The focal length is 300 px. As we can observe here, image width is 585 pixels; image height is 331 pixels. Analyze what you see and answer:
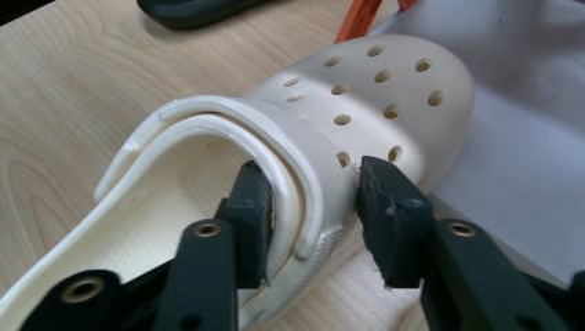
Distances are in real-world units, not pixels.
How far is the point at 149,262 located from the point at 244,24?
0.23 metres

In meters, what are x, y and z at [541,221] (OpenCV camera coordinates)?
(0.142, 0.032, 0.169)

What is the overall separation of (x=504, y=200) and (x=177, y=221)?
0.595 ft

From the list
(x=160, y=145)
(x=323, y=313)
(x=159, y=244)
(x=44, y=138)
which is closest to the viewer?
(x=160, y=145)

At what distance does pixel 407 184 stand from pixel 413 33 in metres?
0.22

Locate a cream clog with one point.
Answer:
[324, 130]

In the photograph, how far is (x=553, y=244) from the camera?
0.16 metres

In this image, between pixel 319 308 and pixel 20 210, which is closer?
pixel 319 308

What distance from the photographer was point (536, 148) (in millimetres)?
193

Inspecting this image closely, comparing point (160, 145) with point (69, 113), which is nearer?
point (160, 145)

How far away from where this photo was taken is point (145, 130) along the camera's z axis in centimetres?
9.9

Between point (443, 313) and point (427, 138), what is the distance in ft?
0.25

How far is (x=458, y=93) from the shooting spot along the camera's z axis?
0.14 metres

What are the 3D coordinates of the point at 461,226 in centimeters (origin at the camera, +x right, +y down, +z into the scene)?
(4.0, 1.5, 7.0)

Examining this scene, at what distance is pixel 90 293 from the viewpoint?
5.6 cm

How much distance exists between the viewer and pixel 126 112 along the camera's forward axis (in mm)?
235

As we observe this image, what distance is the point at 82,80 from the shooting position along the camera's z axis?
25.6cm

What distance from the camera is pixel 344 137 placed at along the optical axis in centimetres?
11.4
